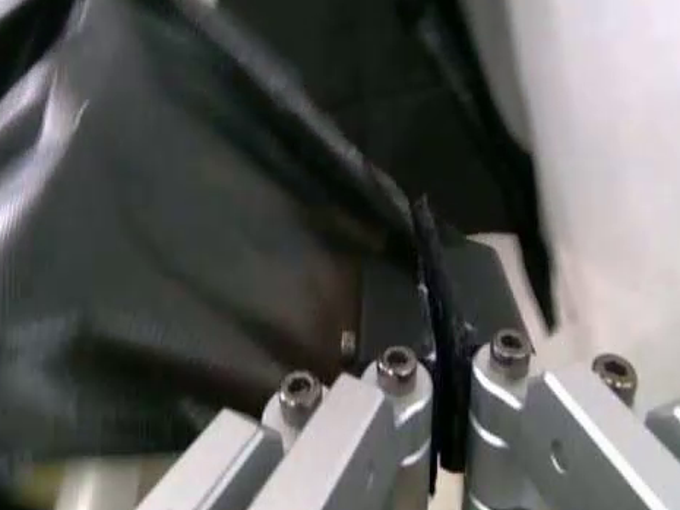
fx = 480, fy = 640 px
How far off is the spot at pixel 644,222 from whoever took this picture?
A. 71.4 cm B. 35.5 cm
B
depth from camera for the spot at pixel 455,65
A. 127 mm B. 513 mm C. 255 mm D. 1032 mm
C
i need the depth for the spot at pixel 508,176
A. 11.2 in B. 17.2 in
A
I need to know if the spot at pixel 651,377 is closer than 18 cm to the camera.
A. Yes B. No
B
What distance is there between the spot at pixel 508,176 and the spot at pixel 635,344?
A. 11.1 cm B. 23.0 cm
B
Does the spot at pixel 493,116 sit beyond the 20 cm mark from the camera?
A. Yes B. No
A
